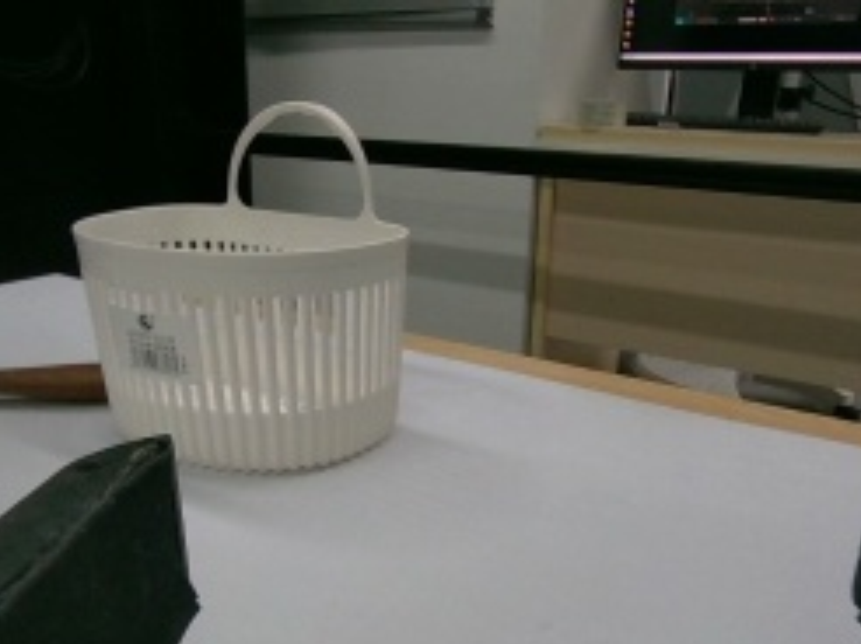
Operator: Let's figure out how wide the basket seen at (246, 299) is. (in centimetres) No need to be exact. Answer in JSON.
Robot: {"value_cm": 14}
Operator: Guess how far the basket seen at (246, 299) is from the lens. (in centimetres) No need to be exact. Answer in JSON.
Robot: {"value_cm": 31}
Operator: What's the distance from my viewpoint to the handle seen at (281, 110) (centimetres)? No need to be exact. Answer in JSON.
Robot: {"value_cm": 38}
